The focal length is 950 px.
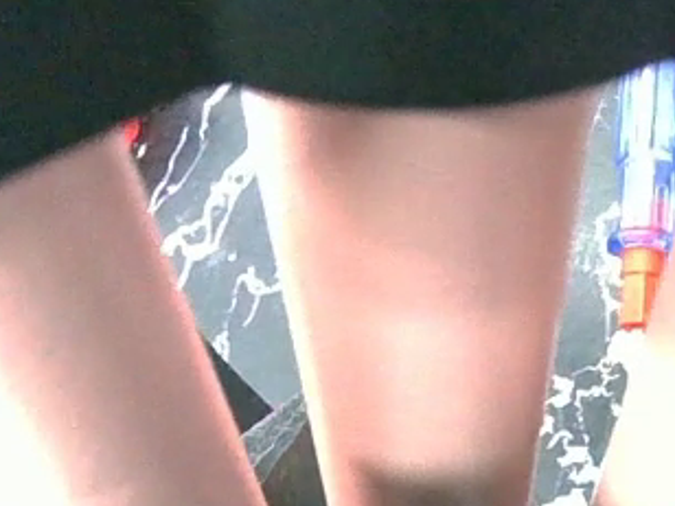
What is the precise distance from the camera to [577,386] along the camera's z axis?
0.296m

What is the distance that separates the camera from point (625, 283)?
294 mm

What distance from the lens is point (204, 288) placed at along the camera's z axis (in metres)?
0.432

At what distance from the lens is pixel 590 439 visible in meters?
0.288

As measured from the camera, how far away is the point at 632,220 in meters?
0.300

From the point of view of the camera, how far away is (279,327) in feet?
1.294

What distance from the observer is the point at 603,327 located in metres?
0.297
